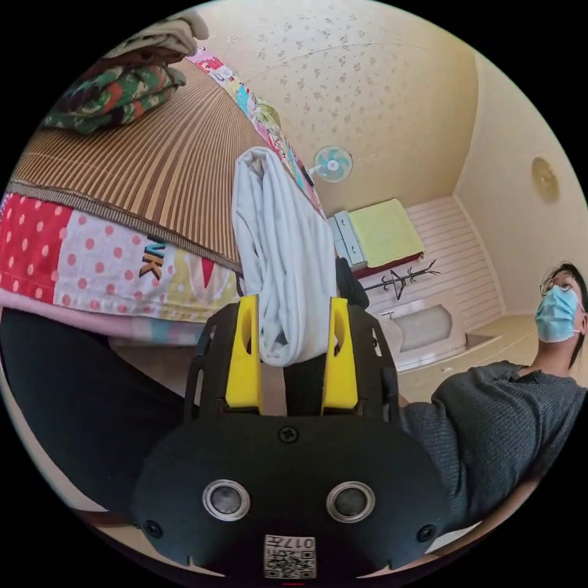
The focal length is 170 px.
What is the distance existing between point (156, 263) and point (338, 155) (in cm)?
190.8

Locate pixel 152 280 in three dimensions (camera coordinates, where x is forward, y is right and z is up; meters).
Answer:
(0.168, -0.178, 0.025)

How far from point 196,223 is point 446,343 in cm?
334.6

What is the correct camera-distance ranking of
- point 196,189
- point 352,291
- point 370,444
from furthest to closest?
1. point 352,291
2. point 196,189
3. point 370,444

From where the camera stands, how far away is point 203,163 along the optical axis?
255 mm

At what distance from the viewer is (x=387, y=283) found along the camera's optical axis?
2482mm

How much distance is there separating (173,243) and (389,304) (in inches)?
114.90

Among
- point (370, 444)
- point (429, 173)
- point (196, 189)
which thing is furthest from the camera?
point (429, 173)

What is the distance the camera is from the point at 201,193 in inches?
9.53

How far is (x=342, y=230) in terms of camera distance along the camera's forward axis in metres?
2.53

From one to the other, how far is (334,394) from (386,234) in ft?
9.45

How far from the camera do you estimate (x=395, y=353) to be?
245.0cm

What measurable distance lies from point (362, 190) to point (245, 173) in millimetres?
2570

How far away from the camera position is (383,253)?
2346 mm

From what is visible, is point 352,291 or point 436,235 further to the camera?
point 436,235

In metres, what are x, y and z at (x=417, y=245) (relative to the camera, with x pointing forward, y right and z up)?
(2.192, 1.853, 0.857)

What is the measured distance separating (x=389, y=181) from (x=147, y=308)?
3.02 meters

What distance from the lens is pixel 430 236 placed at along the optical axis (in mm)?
2372

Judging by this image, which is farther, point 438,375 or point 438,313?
point 438,313

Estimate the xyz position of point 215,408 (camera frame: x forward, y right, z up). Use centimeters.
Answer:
(5.7, -3.3, -4.3)

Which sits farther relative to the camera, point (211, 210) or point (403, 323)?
point (403, 323)

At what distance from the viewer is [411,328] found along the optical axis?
95.13 inches

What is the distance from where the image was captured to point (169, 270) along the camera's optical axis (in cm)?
18.6
